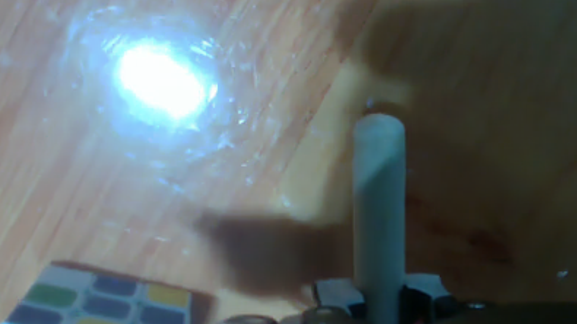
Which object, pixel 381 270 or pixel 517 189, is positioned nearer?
pixel 381 270

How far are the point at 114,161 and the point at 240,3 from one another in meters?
0.074

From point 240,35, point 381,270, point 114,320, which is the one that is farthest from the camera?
point 240,35

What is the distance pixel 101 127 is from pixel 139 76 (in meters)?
0.024

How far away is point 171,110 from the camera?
0.789 feet

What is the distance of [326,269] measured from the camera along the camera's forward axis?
0.252 meters

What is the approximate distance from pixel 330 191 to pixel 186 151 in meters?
0.056

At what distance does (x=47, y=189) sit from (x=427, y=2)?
15.5 centimetres

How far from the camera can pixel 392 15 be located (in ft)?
0.788

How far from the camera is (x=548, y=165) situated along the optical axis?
0.251 m

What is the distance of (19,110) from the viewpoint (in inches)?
9.35

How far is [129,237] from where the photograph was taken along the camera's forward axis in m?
0.246

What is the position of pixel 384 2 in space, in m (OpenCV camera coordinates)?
(0.035, -0.058, 0.239)

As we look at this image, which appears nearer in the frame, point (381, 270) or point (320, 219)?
point (381, 270)

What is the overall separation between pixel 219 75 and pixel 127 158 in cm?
4.6

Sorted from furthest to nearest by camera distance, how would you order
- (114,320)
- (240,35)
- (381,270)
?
(240,35), (114,320), (381,270)

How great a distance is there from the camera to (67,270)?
0.791 feet

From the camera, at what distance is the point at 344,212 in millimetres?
249

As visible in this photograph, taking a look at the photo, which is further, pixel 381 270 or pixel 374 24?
pixel 374 24

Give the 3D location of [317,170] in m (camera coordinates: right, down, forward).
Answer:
(0.011, 0.003, 0.247)

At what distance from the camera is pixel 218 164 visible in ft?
0.801

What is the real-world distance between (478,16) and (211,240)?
0.420 feet

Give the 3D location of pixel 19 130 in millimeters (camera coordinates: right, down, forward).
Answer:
(-98, -11, 239)
